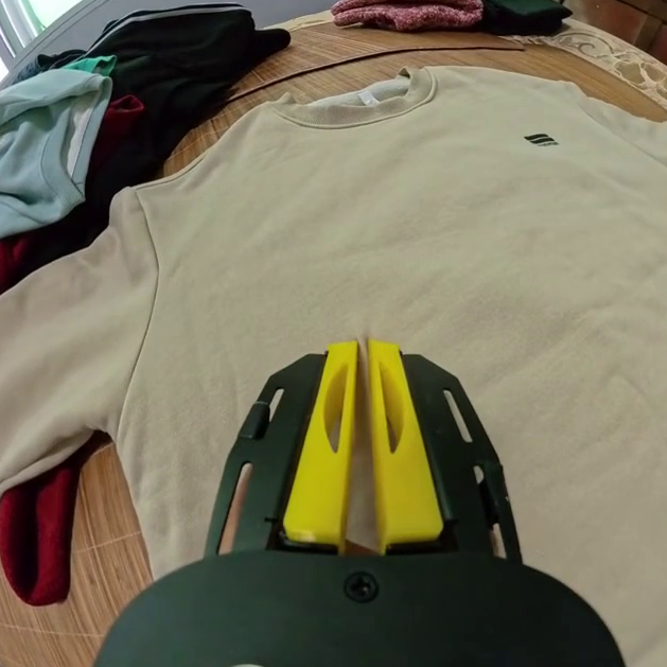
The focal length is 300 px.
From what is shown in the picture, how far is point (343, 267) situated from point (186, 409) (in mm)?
154

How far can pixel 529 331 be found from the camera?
0.169 meters

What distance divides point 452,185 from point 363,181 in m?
0.078

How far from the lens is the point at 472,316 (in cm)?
18.2

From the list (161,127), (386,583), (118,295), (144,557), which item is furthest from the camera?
(161,127)

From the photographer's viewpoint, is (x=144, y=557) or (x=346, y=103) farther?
(x=346, y=103)

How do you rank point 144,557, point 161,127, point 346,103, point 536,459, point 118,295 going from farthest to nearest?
point 161,127 > point 346,103 > point 118,295 > point 144,557 > point 536,459

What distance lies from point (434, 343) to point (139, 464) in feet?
0.749

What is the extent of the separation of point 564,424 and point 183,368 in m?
0.263

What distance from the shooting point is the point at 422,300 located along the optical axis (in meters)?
0.195

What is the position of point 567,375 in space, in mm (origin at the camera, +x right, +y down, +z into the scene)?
(147, 25, 151)

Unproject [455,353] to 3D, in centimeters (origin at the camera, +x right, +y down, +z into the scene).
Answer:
(7.5, 1.2, 17.4)

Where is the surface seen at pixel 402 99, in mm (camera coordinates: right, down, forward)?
(82, -309, 319)

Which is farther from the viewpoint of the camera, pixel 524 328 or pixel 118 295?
pixel 118 295

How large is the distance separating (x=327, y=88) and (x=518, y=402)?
0.566 m

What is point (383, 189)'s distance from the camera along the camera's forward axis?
0.789 ft

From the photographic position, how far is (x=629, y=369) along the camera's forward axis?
0.455 ft

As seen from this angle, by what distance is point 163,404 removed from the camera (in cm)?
20.1

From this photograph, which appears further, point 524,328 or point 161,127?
point 161,127

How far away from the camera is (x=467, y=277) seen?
0.640 ft

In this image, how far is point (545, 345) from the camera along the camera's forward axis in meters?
0.163

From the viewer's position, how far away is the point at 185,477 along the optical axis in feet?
0.581

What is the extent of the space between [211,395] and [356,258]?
144 mm
